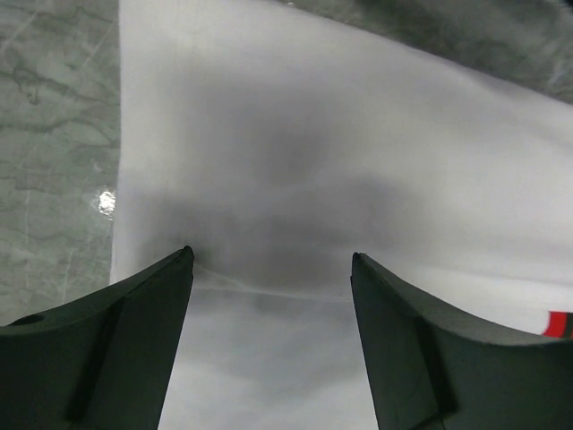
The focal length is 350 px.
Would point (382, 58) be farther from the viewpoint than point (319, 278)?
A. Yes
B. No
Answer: B.
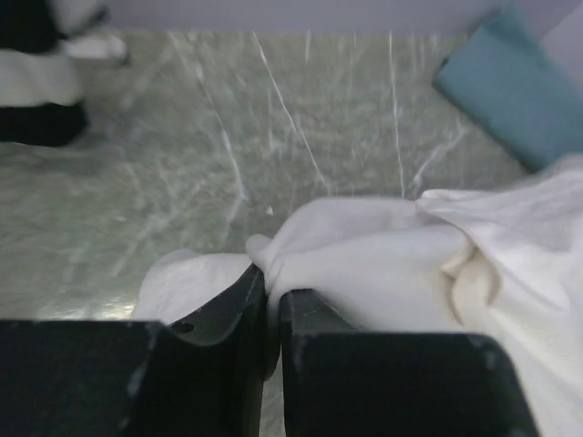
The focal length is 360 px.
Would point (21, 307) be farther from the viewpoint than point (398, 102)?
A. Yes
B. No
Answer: B.
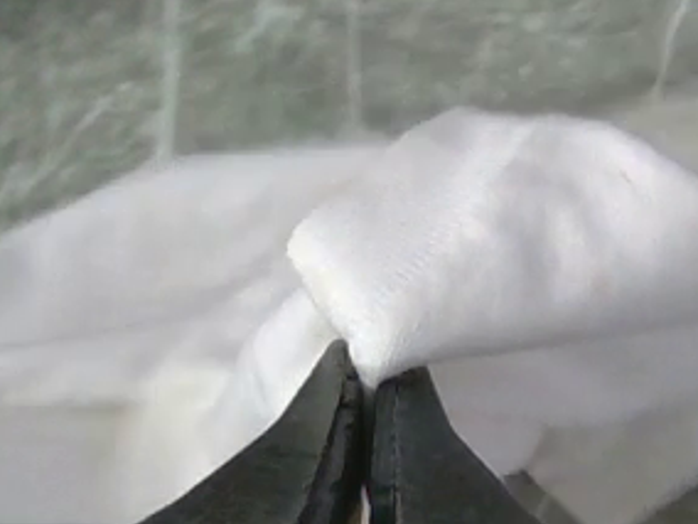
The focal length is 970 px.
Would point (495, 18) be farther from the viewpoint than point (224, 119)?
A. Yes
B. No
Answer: B.
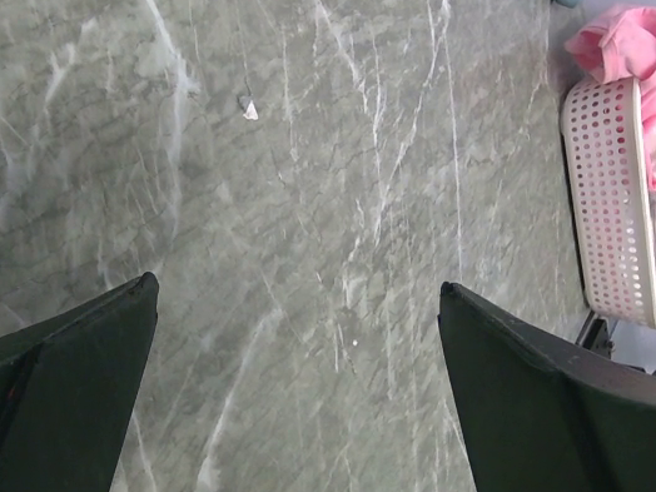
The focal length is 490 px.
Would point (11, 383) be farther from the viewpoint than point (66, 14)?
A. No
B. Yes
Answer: A.
